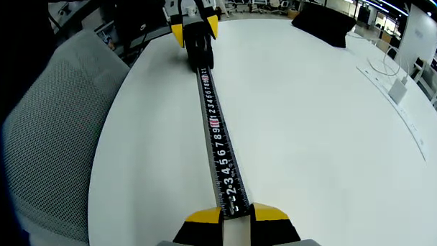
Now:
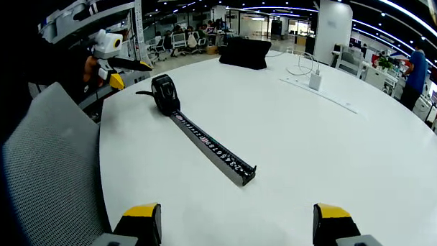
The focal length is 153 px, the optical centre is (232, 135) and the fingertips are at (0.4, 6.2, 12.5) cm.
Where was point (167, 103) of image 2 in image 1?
[197, 54]
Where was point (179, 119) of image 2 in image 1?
[202, 81]
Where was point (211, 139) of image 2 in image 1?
[222, 124]
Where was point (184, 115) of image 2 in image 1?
[212, 76]
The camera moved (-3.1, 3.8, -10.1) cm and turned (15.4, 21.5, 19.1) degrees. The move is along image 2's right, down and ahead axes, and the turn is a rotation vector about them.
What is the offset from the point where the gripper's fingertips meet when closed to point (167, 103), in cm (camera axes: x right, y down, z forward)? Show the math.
Same point in image 1: (197, 54)
Lens distortion: large, but it has little effect on this depth
Corrected for the turn = (197, 54) rotated by (-15.4, -21.5, -19.1) degrees = (113, 117)
Parallax in x = 113 − 167 = -54 px
Pixels from centre = 113 − 232 = -119 px
Depth = (focal length × move right − pixels from centre × move ahead) ÷ parallax = (153 × (-3.1) − (-119) × (-10.1)) ÷ (-54) = (-474.3 − 1201.9) ÷ (-54) = -1676.2 ÷ (-54) = 31.0 cm
Right of the camera ≈ -14.3 cm
Down from the camera ≈ -7.0 cm
From the fingertips = (right, down, depth) − fingertips = (-14.3, -7.0, 31.0) − (0.4, 6.2, 12.5) = (-14.7, -13.2, 18.5) cm
Would the fingertips close on that exact spot? no
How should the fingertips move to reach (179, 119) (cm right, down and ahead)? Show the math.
Same point in image 1: (202, 81)
Lens distortion: small
Corrected for the turn = (202, 81) rotated by (-15.4, -21.5, -19.1) degrees = (126, 143)
Parallax in x = 126 − 179 = -53 px
Pixels from centre = 126 − 232 = -106 px
Depth = (focal length × move right − pixels from centre × move ahead) ÷ parallax = (153 × (-3.1) − (-106) × (-10.1)) ÷ (-53) = (-474.3 − 1070.6) ÷ (-53) = -1544.9 ÷ (-53) = 29.1 cm
Right of the camera ≈ -10.5 cm
Down from the camera ≈ -3.1 cm
From the fingertips = (right, down, depth) − fingertips = (-10.5, -3.1, 29.1) − (0.4, 6.2, 12.5) = (-10.9, -9.3, 16.6) cm
Would the fingertips close on that exact spot? no
